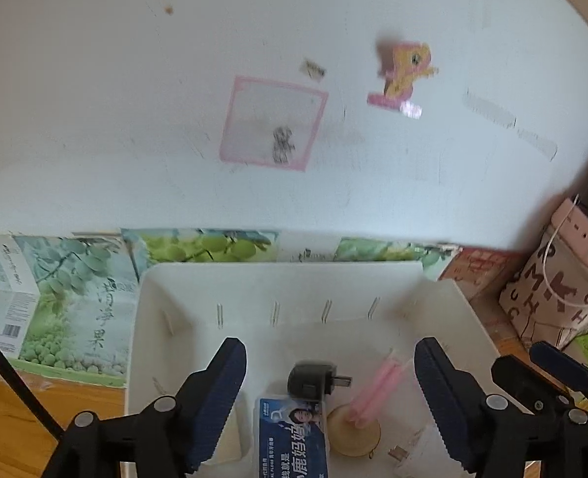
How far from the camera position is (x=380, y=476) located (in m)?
0.197

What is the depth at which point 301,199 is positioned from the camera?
0.266 m

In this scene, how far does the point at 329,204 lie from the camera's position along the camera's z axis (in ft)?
0.896

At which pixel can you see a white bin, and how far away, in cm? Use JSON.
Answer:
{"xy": [278, 290], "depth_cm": 28.9}

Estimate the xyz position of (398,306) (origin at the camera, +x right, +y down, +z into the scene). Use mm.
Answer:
(125, 80, 342)

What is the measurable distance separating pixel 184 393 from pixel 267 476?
15.0 centimetres

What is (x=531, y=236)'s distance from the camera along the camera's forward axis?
0.345m

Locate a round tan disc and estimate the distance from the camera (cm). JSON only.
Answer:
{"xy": [351, 437], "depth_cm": 21.4}

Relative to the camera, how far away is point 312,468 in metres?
0.175

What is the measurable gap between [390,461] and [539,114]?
0.386 m

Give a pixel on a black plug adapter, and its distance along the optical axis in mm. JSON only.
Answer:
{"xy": [311, 379], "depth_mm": 245}

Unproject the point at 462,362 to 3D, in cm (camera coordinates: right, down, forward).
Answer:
(17.3, 12.6, 25.8)

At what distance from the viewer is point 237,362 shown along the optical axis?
0.352ft

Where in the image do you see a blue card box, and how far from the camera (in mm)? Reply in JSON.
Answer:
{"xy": [294, 445], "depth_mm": 190}

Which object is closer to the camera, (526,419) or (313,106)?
(526,419)

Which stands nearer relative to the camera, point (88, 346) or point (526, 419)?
point (526, 419)

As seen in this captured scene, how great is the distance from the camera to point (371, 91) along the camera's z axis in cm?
21.1

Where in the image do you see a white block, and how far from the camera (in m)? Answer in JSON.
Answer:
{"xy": [430, 462], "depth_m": 0.183}

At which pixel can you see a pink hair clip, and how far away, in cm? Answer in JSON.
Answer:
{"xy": [372, 397], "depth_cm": 23.1}

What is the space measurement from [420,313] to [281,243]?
188 mm

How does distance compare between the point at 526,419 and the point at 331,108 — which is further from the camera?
the point at 331,108

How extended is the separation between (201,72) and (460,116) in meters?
0.219

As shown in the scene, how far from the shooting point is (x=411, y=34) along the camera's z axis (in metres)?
0.181
